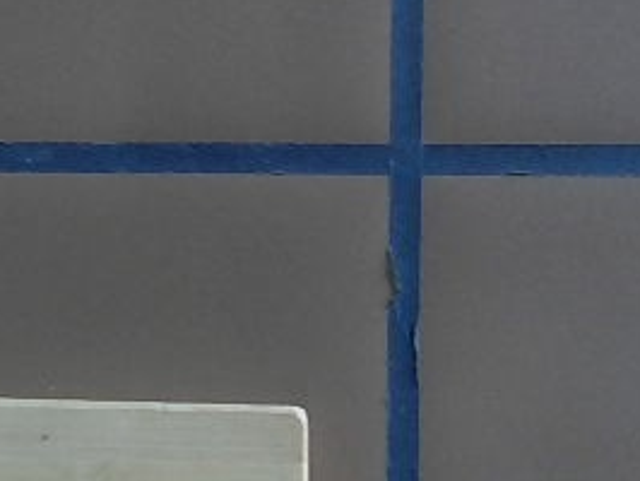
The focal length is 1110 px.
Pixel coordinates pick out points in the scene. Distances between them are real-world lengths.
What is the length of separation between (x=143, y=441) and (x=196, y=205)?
3.03 inches

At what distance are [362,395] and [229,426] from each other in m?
0.04

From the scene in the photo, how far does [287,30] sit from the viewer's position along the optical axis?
36.2cm

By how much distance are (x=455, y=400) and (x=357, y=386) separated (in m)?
0.03

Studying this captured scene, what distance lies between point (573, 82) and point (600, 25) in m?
0.02

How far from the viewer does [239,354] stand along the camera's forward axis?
358 mm

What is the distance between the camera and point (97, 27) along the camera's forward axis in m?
0.36

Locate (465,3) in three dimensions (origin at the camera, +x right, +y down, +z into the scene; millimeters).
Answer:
(47, -77, 360)

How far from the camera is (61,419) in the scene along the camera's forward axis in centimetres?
34.7

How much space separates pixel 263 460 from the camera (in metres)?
0.34

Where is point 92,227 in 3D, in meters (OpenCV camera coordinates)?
(-0.075, -0.004, 0.362)

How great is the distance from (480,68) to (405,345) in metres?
0.09

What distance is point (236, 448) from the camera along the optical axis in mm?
344

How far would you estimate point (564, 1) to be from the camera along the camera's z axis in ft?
1.18

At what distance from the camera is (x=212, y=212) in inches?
14.20

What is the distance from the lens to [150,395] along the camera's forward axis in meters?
0.36

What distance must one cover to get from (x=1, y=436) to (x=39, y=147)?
0.09 m

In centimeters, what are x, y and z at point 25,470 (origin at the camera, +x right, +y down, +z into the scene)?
(-9.2, 7.2, 34.6)
